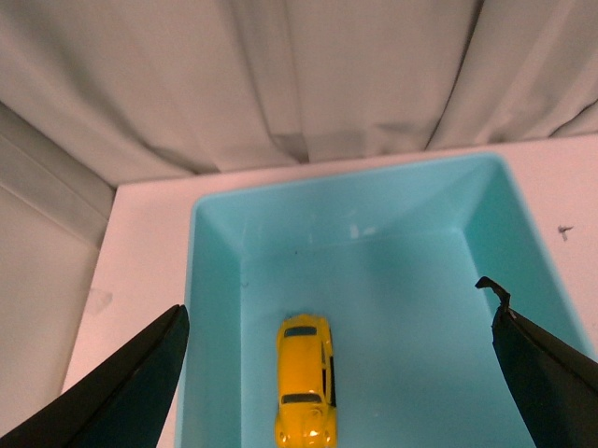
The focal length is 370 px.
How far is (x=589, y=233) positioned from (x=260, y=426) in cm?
34.1

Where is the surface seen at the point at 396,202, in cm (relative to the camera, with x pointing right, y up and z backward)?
(8.3, 2.3, -31.5)

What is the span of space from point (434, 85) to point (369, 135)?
0.08m

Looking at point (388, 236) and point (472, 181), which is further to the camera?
point (388, 236)

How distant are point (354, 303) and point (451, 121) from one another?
0.646ft

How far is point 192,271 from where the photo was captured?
0.27m

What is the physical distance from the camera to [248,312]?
348 millimetres

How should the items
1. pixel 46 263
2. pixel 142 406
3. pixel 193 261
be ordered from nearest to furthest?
pixel 142 406 < pixel 193 261 < pixel 46 263

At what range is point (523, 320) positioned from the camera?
0.09m

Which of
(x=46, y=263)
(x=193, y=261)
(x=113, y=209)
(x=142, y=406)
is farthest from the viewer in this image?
(x=113, y=209)

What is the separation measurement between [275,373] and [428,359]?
0.13 metres

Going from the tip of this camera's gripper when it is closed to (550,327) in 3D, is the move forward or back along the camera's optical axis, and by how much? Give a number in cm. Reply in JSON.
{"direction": "forward", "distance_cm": 13.8}

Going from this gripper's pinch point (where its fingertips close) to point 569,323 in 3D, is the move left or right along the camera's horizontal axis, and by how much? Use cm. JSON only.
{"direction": "right", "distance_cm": 15.4}

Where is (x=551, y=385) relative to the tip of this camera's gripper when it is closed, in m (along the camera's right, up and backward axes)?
(0.045, -0.012, 0.023)

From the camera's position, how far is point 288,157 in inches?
15.75

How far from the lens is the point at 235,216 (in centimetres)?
31.4

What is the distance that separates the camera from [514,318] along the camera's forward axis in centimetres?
9.1

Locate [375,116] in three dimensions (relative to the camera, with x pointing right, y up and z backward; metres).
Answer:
(0.071, 0.105, -0.344)

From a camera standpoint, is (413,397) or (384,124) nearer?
(413,397)

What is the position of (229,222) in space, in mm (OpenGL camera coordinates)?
(-59, 6, -321)

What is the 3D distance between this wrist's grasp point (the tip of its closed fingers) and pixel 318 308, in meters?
0.24

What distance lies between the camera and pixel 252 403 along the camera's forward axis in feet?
1.01

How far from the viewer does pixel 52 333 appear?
13.54 inches

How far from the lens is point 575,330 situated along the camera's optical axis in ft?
0.71

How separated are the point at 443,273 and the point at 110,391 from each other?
32.0 centimetres

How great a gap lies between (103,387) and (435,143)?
0.39 metres

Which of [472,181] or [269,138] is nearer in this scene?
[472,181]
